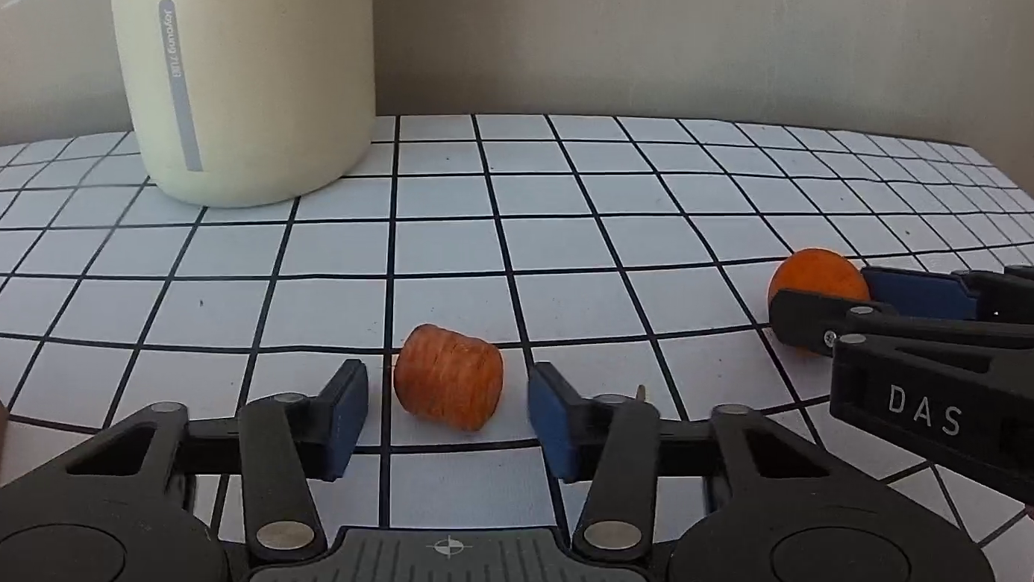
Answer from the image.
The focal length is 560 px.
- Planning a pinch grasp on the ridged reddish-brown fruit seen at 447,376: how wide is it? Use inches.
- 1.2 in.
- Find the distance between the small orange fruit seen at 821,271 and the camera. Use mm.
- 174 mm.
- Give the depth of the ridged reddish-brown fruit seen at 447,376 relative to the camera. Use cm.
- 15.4 cm.
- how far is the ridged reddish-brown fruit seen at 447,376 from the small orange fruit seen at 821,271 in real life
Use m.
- 0.142 m.
